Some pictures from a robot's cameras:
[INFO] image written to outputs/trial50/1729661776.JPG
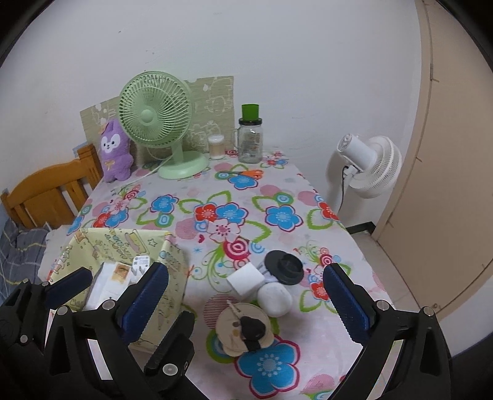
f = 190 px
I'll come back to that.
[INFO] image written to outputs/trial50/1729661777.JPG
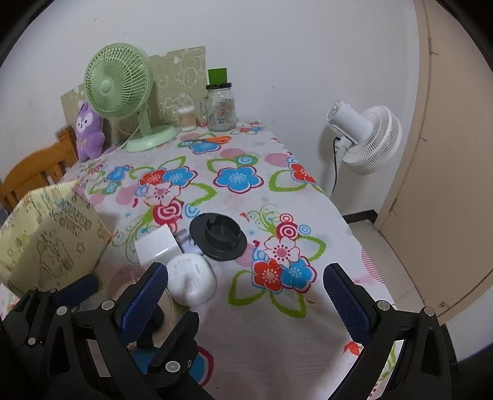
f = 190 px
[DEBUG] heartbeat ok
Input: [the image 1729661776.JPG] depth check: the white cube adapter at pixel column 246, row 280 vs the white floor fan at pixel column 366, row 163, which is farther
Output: the white floor fan
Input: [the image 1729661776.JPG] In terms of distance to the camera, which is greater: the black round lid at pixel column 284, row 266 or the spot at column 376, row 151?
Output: the spot at column 376, row 151
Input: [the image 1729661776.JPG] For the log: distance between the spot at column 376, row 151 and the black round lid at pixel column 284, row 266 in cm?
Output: 66.8 centimetres
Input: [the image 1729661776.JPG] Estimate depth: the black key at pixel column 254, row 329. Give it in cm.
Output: 21.2 centimetres
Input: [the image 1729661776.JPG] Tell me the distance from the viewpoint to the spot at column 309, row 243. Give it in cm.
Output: 34.2 centimetres
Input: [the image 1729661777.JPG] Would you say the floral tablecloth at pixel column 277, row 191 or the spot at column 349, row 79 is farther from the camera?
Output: the spot at column 349, row 79
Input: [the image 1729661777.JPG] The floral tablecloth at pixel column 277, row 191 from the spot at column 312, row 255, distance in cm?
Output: 12.1 centimetres
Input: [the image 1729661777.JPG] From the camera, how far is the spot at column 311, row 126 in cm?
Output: 68.1 centimetres
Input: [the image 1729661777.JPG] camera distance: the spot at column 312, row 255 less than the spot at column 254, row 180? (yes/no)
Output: yes
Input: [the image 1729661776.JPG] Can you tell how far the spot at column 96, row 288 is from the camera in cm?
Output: 24.6 centimetres
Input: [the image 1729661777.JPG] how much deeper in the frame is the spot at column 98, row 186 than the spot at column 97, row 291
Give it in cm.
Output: 17.2 centimetres
